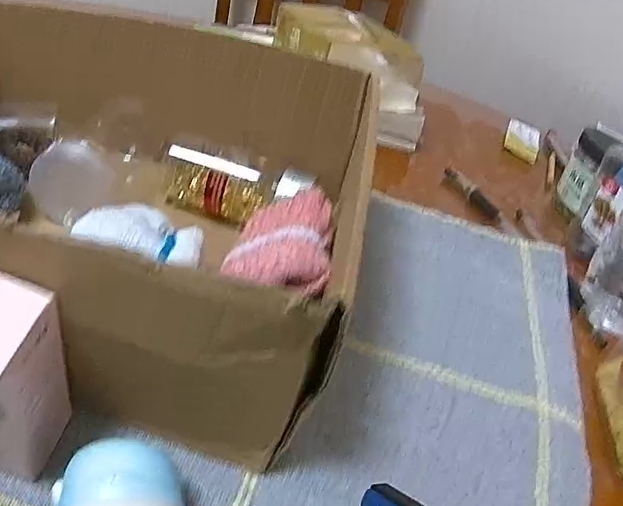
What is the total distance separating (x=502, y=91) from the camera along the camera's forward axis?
1.229 m

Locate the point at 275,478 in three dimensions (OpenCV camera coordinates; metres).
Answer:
(-0.014, 0.097, 0.247)

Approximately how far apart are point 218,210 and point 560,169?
0.418 m

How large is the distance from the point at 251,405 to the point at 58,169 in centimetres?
19.1

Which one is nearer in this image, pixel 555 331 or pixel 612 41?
pixel 555 331

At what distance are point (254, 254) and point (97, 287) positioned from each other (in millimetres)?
108

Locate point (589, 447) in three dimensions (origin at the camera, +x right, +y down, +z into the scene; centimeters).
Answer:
(17.1, 10.5, 31.4)

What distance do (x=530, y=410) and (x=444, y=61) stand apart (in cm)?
104.1

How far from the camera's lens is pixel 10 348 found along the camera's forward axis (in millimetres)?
170

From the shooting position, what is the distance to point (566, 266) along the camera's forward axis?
0.461 m

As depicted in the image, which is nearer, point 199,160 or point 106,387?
point 106,387

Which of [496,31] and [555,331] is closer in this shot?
[555,331]

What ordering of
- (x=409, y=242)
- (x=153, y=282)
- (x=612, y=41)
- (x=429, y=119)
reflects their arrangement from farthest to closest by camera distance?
1. (x=612, y=41)
2. (x=429, y=119)
3. (x=409, y=242)
4. (x=153, y=282)

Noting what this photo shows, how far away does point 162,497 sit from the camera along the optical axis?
18.5 cm

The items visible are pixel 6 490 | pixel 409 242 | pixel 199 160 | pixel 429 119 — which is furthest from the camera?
pixel 429 119

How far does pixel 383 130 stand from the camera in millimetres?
522

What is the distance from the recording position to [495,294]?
0.394 meters

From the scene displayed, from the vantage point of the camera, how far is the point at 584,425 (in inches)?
12.82

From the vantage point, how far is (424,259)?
1.320ft

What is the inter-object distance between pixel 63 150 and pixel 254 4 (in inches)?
38.55

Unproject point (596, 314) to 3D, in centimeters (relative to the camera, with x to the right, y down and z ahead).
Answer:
(21.5, 3.6, 40.8)

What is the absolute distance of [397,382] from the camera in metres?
0.311

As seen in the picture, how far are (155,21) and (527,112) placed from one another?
107.2 centimetres
